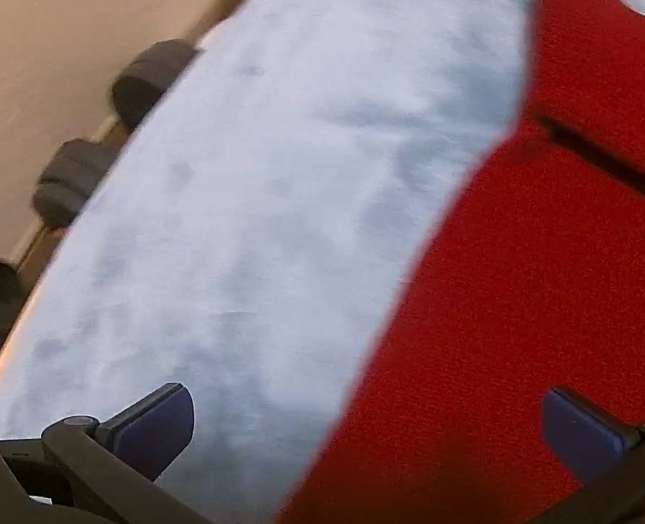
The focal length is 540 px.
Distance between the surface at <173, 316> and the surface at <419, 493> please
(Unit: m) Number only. 0.155
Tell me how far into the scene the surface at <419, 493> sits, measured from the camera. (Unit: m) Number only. 0.213
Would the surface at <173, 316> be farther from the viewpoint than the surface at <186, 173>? no
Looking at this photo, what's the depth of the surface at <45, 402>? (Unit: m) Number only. 0.259
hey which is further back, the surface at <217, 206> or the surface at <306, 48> surface at <306, 48>
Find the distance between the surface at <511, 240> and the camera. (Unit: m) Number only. 0.277
